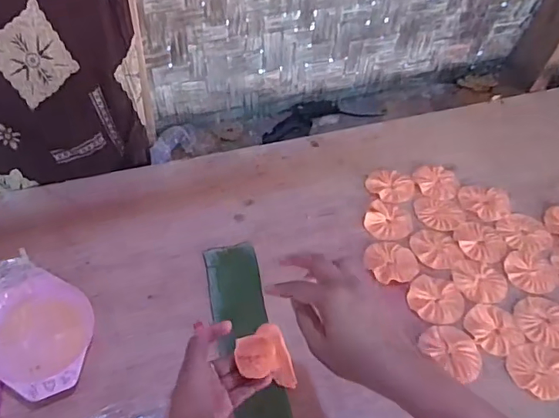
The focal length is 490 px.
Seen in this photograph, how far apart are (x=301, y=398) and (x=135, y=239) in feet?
1.115

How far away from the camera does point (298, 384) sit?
2.013 feet

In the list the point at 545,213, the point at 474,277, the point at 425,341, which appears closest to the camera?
the point at 425,341

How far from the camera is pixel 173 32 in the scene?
2.919 feet

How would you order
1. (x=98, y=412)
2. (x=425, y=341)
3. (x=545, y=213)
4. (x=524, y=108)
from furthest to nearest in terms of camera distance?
(x=524, y=108) → (x=545, y=213) → (x=425, y=341) → (x=98, y=412)

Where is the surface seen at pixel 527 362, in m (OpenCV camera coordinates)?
(0.315, 0.201, 0.664)

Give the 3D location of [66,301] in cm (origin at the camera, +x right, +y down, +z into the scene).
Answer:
(-28.9, 12.5, 63.1)

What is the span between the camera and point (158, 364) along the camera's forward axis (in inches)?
24.33

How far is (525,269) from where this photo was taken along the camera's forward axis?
0.764 m

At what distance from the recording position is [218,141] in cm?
101.4

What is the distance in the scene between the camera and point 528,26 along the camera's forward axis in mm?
1159

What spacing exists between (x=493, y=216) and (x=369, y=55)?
445mm

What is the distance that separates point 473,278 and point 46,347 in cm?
59.9

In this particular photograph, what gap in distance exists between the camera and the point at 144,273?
696 mm

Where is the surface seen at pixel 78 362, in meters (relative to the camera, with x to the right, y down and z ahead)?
(-0.250, 0.190, 0.571)

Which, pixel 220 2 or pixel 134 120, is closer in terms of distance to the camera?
pixel 134 120

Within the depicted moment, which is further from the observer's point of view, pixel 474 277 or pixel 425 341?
pixel 474 277

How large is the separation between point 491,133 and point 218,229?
52.3 cm

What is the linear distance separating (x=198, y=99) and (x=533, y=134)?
2.028ft

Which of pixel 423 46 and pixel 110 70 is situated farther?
pixel 423 46

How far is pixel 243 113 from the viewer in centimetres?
106.5

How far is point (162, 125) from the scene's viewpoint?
1001mm

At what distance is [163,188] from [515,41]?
0.852 m
